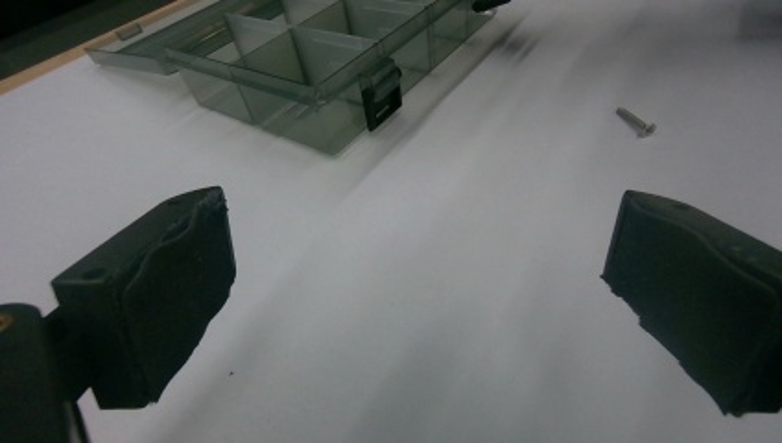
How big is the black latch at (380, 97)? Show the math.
Actual size ≈ 3.1 cm
Edges: (380, 61), (380, 122)
Apparent size = 122 − 61 = 61 px
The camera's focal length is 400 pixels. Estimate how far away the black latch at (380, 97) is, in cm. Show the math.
Distance from the camera = focal length × actual size ÷ apparent size = 400 × 3.1 ÷ 61 = 20.3 cm
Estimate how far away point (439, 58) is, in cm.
25.6
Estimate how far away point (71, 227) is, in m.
0.20
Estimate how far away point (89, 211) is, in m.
0.21
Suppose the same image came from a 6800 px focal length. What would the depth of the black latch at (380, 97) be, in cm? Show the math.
Distance from the camera = focal length × actual size ÷ apparent size = 6800 × 3.1 ÷ 61 = 345.6 cm
